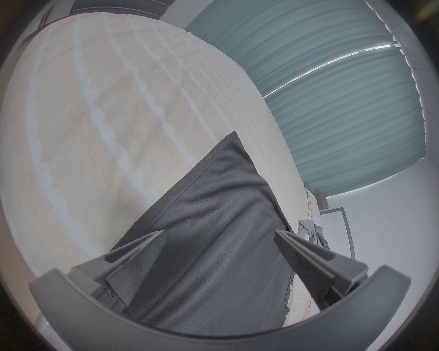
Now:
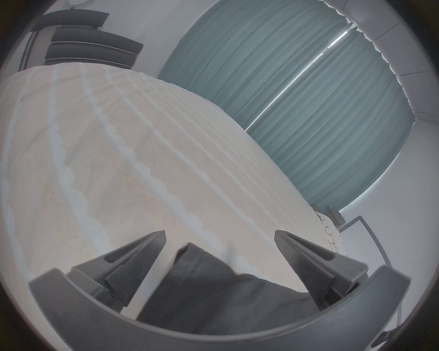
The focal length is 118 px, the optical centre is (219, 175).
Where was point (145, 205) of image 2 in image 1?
[215, 115]
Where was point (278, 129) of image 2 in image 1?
[292, 105]
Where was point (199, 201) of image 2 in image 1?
[233, 124]
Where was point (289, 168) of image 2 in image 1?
[292, 143]
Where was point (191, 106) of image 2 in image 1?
[224, 68]
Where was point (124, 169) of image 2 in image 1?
[205, 98]
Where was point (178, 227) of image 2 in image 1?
[226, 128]
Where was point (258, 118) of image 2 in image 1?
[277, 90]
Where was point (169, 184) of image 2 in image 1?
[222, 111]
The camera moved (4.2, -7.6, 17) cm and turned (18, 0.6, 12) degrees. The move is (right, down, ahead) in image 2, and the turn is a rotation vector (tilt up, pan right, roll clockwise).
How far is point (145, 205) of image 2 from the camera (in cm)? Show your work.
Match in image 1: (215, 115)
Lens distortion: too large to triangulate
Depth by eye: about 10.2 cm
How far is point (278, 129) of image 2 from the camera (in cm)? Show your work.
Match in image 1: (292, 105)
Lens distortion: too large to triangulate
Depth by eye: about 118.5 cm
